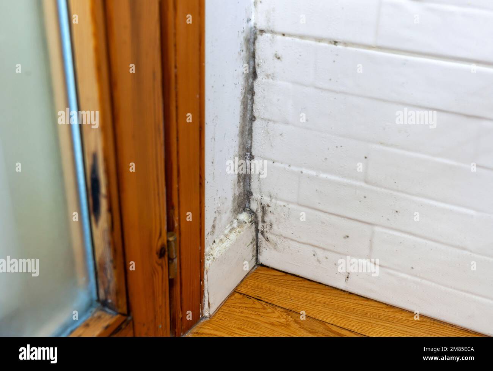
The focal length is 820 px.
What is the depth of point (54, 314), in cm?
119.0
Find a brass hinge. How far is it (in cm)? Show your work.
Location: (172, 254)
Opposite edges: (171, 232), (172, 278)
Apparent size = √((172 - 171)² + (278 - 232)²) = 46 px
Real size ≈ 7.2 cm
Depth = focal length · real size / apparent size = 820 · 7.2 / 46 = 128.3 cm
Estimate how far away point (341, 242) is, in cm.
149.7
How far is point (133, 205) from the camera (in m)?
1.194
